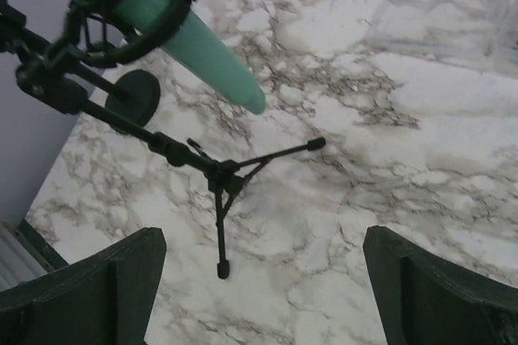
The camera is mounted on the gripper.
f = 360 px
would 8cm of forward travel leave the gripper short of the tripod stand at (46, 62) Yes
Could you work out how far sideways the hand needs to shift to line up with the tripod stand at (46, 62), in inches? Best guess: 5.3in left.
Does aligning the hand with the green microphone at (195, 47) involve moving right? No
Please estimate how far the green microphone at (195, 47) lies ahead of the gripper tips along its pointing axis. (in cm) 14.6cm more.
